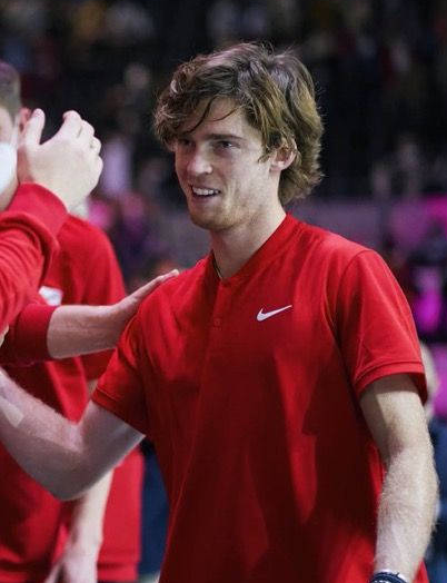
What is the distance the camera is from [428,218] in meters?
23.3

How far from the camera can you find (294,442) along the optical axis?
550 cm

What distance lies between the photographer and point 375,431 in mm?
5334

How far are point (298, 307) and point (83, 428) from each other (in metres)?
0.93

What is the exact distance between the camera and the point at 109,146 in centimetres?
2817

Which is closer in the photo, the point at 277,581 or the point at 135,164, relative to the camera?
the point at 277,581

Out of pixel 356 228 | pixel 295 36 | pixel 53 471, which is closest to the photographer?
pixel 53 471

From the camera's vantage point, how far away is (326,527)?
17.9ft

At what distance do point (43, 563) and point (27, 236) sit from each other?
3.06 meters

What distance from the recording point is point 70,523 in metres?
8.19

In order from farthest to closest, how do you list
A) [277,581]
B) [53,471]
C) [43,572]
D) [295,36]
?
1. [295,36]
2. [43,572]
3. [53,471]
4. [277,581]

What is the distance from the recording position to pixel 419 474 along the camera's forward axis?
517 cm

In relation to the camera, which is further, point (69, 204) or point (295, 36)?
point (295, 36)

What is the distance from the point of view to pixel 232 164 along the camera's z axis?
597cm

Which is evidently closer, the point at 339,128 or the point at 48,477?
the point at 48,477

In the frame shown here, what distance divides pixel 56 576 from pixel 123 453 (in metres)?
1.76

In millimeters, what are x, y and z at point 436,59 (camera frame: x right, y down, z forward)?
(1984, -2160, 26698)

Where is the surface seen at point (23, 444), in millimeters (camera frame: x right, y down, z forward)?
(-454, 348, 6501)

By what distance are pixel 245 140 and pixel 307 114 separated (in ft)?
0.93

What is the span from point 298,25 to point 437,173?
4.46 meters

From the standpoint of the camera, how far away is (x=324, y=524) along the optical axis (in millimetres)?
5452

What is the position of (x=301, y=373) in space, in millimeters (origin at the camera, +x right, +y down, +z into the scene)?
(152, 158, 5540)

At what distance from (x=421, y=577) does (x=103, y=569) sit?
11.5ft
